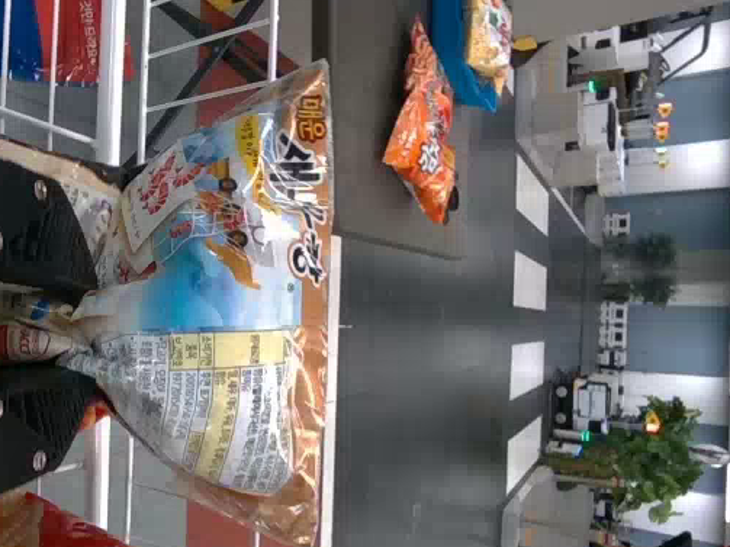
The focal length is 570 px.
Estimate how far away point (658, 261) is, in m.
7.35
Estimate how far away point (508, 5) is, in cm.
130.8
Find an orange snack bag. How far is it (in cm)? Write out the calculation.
Position in the image: (421, 157)
Opposite edges: (419, 18), (419, 203)
Span in the image = 203 - 18 = 185 px
Actual span ≈ 35.2 cm
Depth = focal length * actual span / span in the image = 570 * 35.2 / 185 = 108.5 cm
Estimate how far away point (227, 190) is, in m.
0.17
